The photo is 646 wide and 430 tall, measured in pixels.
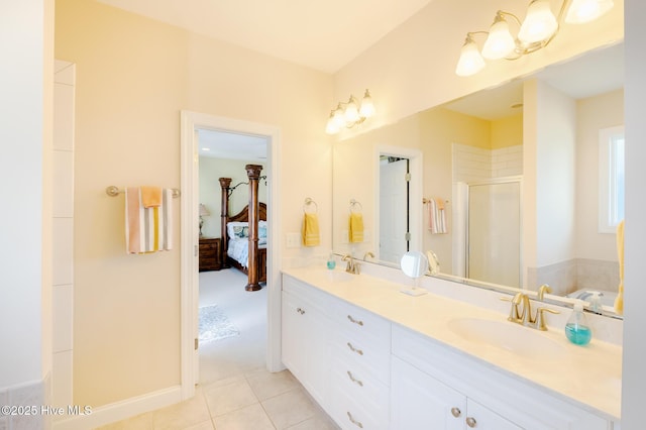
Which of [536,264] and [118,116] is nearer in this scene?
[536,264]

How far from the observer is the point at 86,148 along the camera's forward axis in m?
1.70

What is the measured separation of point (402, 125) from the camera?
193cm

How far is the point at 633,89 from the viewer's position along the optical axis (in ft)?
1.73

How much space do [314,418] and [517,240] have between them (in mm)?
1632

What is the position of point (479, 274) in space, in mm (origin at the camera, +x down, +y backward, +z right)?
(315, -1449, 837)

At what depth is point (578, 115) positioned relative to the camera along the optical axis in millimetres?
1103

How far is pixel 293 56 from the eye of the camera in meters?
2.33

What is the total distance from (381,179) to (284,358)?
1.68m

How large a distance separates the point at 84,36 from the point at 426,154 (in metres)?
2.28

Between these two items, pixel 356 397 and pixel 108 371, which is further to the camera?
pixel 108 371

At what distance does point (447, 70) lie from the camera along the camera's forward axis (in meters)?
1.62

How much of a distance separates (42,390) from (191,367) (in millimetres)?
1286

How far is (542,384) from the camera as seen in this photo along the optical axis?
0.75m

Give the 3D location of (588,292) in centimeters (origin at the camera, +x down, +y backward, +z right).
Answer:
(31, -108, 106)

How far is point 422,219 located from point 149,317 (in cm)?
197

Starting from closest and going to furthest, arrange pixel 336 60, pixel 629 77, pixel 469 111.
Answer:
pixel 629 77 → pixel 469 111 → pixel 336 60

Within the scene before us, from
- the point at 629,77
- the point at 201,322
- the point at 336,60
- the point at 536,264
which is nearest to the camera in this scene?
the point at 629,77

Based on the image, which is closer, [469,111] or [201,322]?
[469,111]

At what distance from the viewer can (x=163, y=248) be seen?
1831 mm

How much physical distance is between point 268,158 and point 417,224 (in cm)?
135

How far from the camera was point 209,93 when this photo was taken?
2064mm

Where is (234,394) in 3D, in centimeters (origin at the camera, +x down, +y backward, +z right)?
(134, -203, -66)
